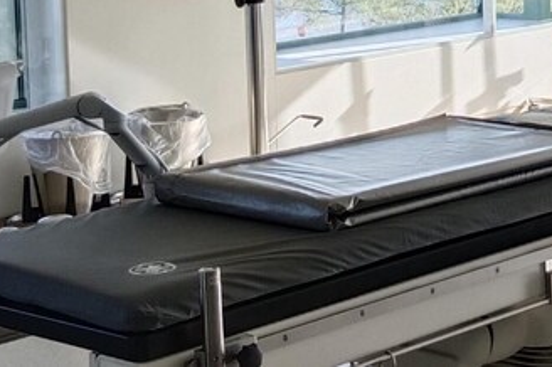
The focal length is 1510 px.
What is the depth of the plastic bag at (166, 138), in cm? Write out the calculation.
Edge pixels: (129, 125), (208, 125)
Real size ≈ 30.2 cm
Size in the image = 208 - 129 = 79 px
Depth = focal length · real size / size in the image = 1510 · 30.2 / 79 = 577.2 cm
